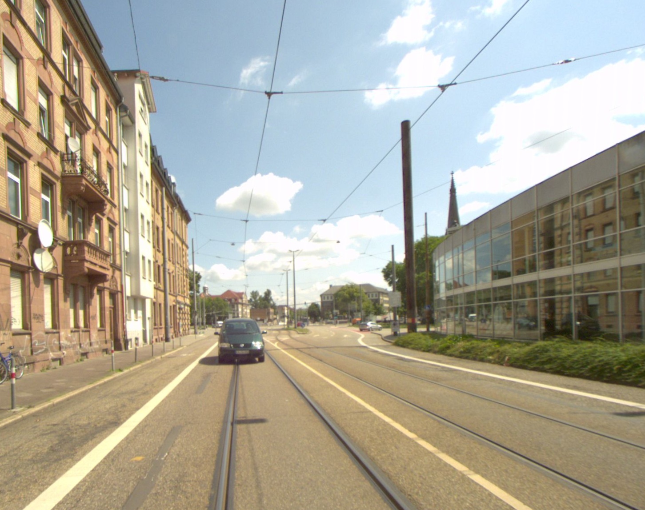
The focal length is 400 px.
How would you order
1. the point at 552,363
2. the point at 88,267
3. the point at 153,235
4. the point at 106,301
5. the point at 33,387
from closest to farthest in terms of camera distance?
1. the point at 33,387
2. the point at 552,363
3. the point at 88,267
4. the point at 106,301
5. the point at 153,235

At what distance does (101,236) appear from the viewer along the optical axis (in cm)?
1926

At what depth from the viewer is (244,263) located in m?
26.0

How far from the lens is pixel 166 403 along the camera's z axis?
785 cm

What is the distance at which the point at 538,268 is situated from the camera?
2012 cm

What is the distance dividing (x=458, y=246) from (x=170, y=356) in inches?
795

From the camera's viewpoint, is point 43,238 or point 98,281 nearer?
point 43,238

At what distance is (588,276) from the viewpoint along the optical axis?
60.8 feet

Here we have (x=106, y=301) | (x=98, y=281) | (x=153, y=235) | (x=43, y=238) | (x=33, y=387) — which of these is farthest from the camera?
(x=153, y=235)

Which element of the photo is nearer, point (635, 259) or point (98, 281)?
point (635, 259)

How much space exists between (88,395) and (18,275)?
5562mm

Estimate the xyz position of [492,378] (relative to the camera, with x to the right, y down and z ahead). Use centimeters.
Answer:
(413, 316, 1081)

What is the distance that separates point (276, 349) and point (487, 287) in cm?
1229

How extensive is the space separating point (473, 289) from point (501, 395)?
19.2 m

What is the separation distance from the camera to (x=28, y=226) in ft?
39.7

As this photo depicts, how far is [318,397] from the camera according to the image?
824 centimetres

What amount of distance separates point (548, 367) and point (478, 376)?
1860 millimetres

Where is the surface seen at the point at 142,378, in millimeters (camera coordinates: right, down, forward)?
(-5756, 3864, 11638)

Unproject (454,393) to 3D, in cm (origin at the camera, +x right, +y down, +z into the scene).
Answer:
(265, 290, 873)

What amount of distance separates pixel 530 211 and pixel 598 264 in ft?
15.1

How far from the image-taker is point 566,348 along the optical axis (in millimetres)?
11844

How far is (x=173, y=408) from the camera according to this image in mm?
7280
